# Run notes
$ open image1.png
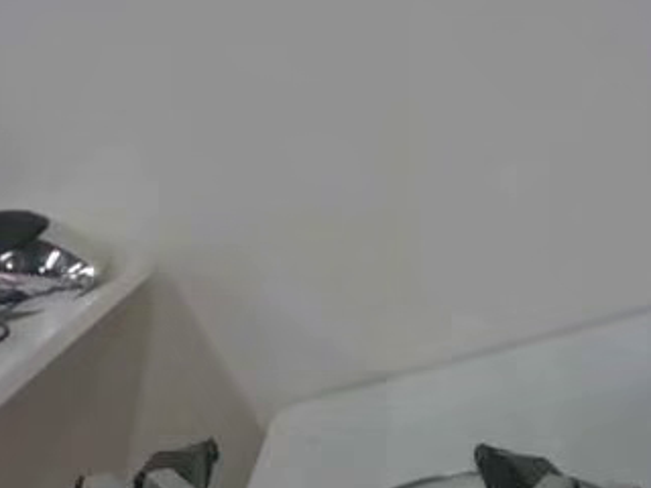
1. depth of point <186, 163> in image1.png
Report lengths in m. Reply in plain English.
Close to 0.70 meters.
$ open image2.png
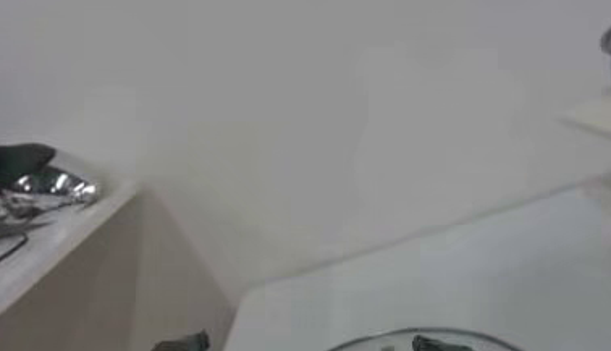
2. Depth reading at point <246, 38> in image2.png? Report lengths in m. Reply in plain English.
Close to 0.67 meters.
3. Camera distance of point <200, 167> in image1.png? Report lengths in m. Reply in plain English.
Somewhere near 0.70 meters.
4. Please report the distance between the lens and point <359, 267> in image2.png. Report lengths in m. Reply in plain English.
Close to 0.69 meters.
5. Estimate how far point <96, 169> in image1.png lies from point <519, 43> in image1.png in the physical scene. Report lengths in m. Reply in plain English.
The distance is about 0.44 meters.
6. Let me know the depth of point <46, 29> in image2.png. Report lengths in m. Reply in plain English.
It's about 0.69 meters away.
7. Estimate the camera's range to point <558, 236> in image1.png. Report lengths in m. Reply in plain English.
That's 0.67 meters.
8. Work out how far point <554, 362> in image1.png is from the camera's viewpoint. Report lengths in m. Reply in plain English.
It's roughly 0.64 meters from the lens.
